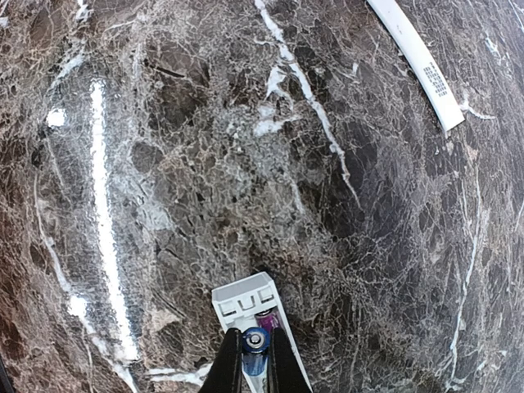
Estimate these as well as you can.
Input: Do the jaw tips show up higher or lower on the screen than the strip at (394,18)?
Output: lower
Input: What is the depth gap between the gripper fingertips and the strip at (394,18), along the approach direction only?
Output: approx. 14.4 cm
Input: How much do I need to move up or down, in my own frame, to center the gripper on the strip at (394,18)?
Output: 13.8 cm up
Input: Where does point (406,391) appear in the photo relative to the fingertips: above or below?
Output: below
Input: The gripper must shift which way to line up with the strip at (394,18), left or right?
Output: right
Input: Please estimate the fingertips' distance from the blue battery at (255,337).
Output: approx. 0.7 cm
